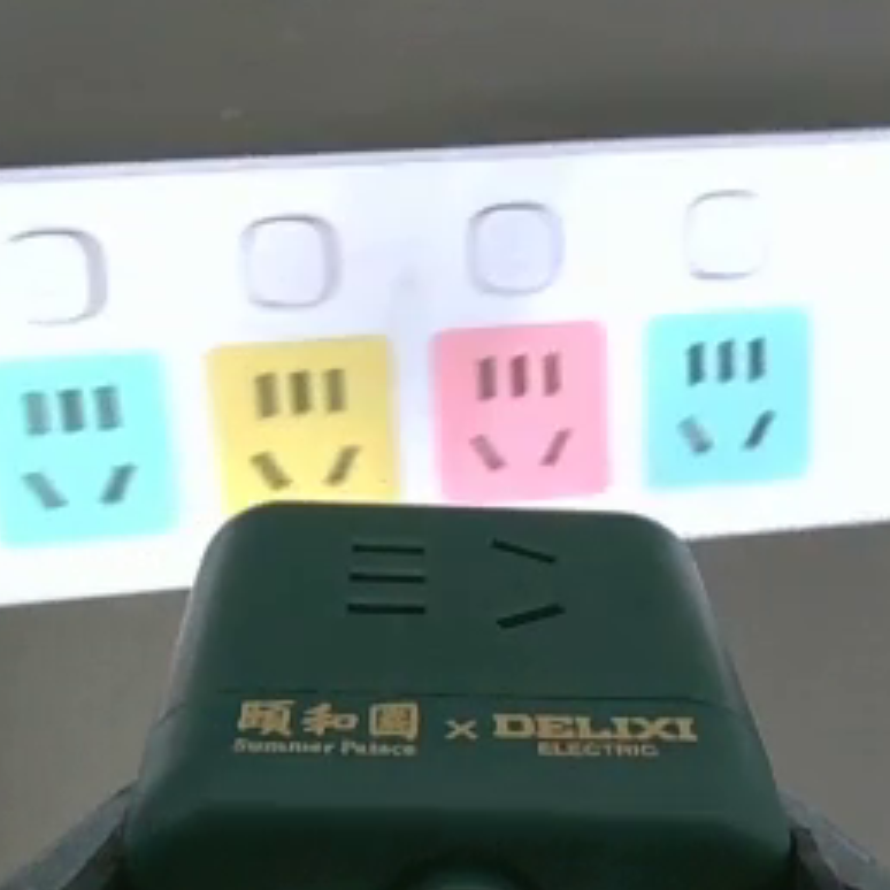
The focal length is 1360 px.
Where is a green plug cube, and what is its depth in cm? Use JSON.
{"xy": [467, 791], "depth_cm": 11.0}
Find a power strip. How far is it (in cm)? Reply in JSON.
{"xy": [222, 256], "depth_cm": 24.2}
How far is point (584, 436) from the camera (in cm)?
26.5
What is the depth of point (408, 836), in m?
0.108
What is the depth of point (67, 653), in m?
0.287
